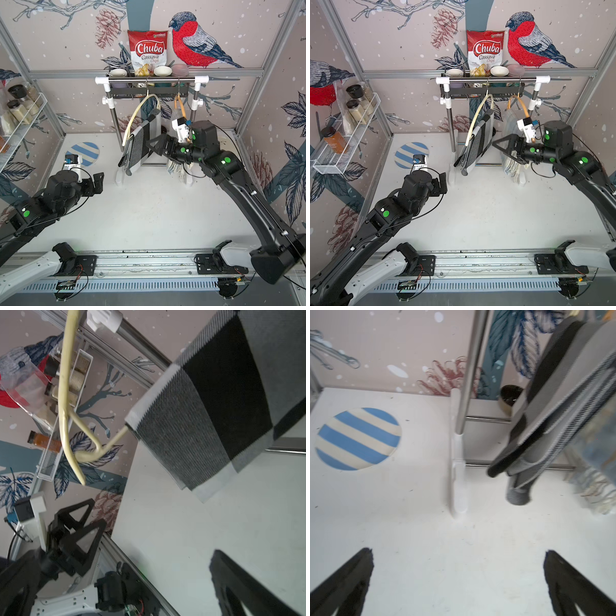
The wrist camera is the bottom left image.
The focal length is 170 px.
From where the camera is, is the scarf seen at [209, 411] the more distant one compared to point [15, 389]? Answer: nope
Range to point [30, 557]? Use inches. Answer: 3.1 in
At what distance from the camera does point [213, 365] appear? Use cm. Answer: 20.8 cm
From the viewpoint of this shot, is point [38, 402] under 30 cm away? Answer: nope
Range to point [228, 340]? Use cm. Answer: 20.4 cm
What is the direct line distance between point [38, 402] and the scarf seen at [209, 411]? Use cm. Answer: 54.4 cm
